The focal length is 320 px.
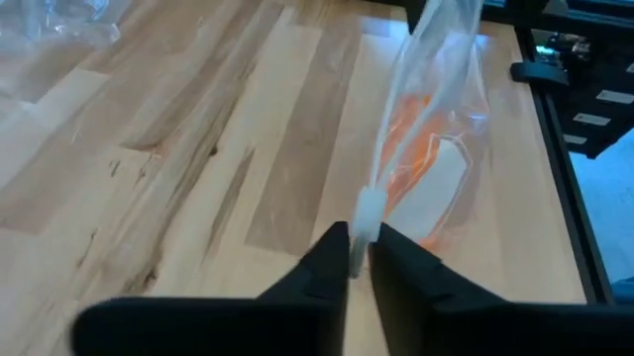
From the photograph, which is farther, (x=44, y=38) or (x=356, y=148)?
(x=44, y=38)

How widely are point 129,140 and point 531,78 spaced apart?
39.1 centimetres

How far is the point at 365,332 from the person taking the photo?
0.620 feet

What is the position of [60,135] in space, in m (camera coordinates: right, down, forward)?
(-0.213, -0.037, 0.260)

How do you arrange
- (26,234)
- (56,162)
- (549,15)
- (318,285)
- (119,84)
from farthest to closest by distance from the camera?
(549,15), (119,84), (56,162), (26,234), (318,285)

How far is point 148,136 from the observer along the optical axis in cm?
26.4

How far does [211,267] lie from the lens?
0.206 metres

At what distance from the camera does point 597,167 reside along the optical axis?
1.302 meters

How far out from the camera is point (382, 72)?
0.331m

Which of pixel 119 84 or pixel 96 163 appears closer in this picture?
pixel 96 163

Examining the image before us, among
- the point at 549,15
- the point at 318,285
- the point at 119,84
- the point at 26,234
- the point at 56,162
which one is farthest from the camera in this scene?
the point at 549,15

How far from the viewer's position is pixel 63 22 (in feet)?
1.129

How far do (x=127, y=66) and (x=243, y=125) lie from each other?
14.3 cm

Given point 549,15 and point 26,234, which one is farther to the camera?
point 549,15

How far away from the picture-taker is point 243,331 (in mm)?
36

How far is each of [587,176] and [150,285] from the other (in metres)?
1.597

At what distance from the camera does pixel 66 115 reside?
0.896ft

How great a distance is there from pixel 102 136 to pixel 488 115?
34.4 centimetres

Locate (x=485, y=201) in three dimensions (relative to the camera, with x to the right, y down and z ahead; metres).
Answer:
(0.128, 0.015, 0.247)

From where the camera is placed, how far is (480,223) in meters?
0.235

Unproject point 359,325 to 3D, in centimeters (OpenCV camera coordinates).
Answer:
(2.3, 8.7, 19.1)

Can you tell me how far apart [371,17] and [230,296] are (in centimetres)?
35.8

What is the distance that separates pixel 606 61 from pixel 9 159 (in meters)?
0.638
